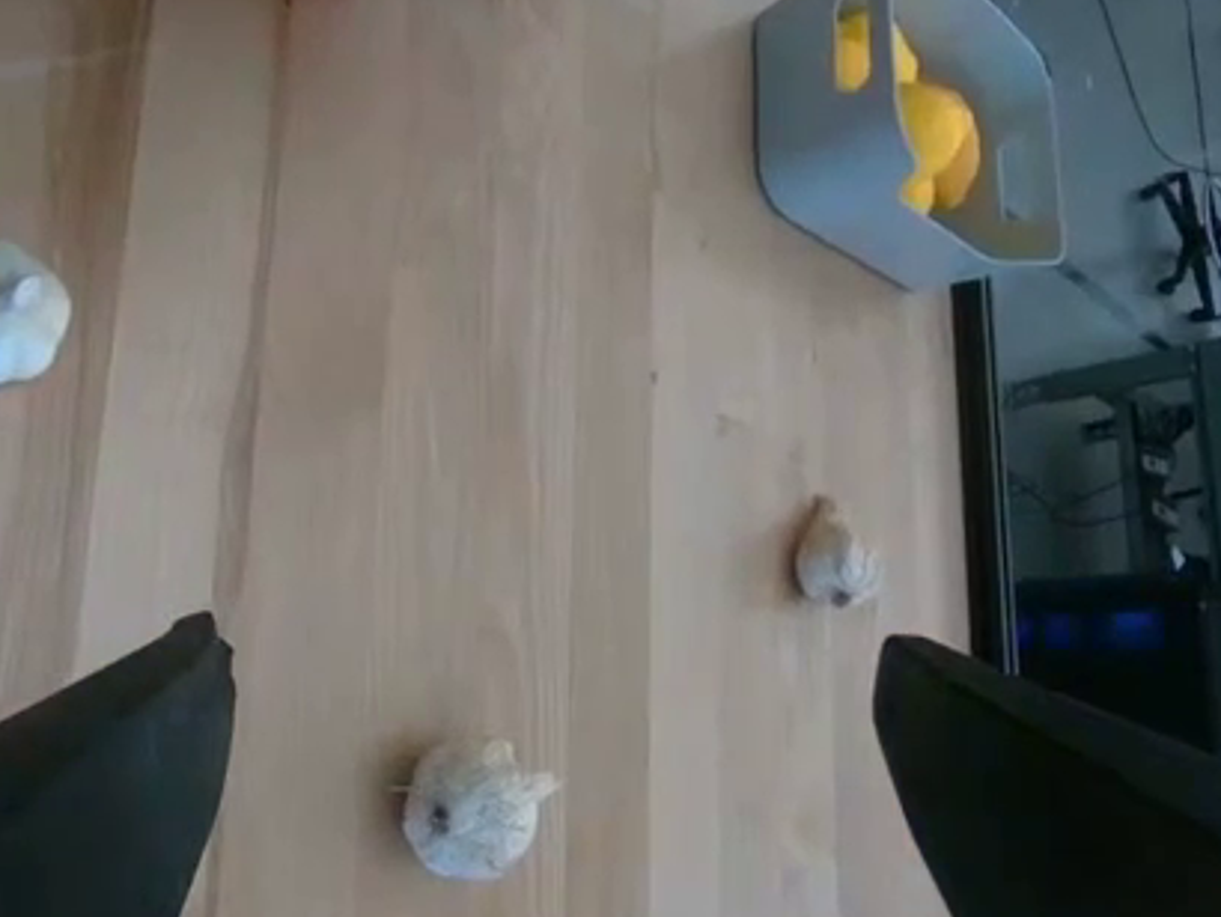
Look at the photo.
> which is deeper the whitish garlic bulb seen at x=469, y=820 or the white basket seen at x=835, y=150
the white basket
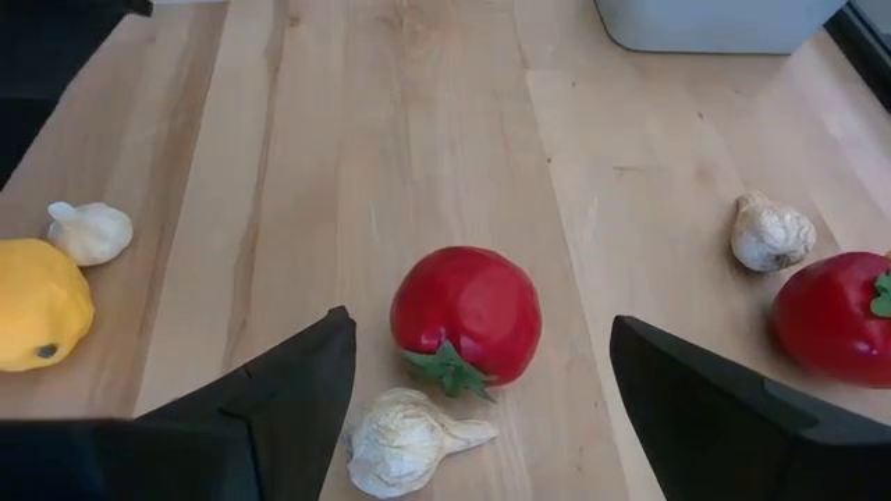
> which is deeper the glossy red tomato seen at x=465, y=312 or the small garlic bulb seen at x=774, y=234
the small garlic bulb
